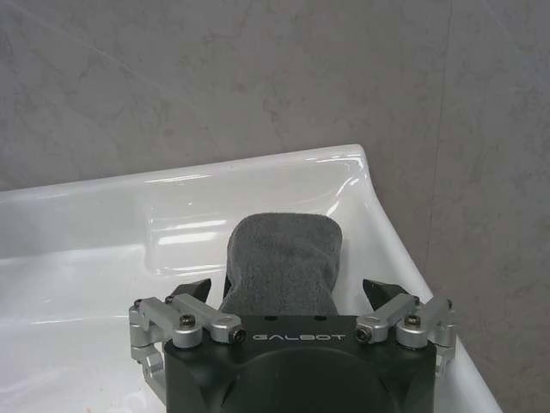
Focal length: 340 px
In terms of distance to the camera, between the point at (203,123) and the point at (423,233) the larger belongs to the point at (423,233).
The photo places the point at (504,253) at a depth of 40.0 centimeters.
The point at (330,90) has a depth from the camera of 30.6 centimeters.
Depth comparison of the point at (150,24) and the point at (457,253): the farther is the point at (457,253).
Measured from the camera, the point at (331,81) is 30.2 centimeters away.
